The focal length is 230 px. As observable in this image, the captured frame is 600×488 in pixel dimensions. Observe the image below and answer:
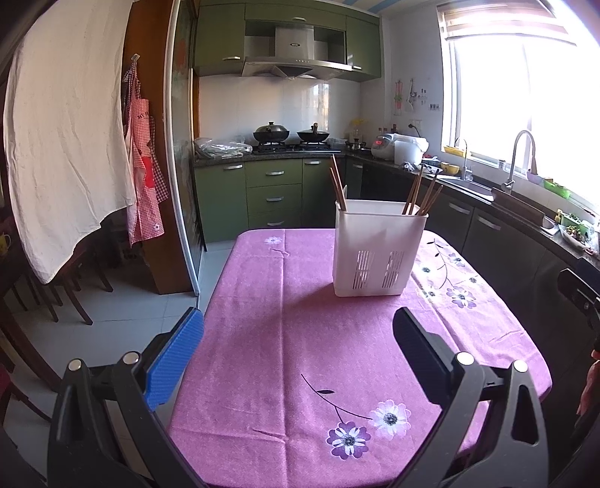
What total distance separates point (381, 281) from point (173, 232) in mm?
1195

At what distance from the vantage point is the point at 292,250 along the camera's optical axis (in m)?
0.539

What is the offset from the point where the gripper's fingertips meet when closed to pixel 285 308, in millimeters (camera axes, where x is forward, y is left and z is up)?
(241, 19, -67)

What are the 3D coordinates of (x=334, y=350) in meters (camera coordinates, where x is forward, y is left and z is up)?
(0.295, -0.051, -0.144)

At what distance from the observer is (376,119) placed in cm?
200.3

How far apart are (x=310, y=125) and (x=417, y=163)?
1.274m

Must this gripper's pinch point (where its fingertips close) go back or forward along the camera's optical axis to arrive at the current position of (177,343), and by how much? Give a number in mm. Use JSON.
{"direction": "back", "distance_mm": 48}

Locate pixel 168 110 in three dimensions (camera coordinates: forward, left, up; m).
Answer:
(0.891, 0.656, 0.688)

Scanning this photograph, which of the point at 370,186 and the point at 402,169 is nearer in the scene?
the point at 402,169

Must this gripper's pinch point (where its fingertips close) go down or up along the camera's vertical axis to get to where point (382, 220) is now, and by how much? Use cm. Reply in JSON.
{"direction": "up", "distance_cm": 7.2}

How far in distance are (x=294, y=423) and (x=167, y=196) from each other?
123.0 cm

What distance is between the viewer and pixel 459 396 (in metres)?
0.045

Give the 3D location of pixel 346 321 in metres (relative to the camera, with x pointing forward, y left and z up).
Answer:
(0.343, -0.076, -0.118)

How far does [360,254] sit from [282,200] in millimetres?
1638

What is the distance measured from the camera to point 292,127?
2122 mm

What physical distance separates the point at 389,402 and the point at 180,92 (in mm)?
1815

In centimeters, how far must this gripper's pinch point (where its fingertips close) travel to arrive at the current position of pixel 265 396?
18.0

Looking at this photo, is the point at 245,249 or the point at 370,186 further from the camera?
the point at 370,186

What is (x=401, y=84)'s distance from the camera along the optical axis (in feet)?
5.273

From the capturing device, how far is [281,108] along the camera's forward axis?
6.586 ft

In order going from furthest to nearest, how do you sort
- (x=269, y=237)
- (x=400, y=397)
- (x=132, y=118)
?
1. (x=132, y=118)
2. (x=269, y=237)
3. (x=400, y=397)

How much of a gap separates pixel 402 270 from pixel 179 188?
4.232 feet

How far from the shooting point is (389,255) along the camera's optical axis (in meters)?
0.346

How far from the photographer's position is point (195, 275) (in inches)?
54.24

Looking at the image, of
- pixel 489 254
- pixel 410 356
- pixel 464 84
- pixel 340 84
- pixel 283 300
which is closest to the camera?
pixel 410 356

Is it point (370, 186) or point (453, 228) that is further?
point (370, 186)

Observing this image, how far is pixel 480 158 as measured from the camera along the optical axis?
120.9cm
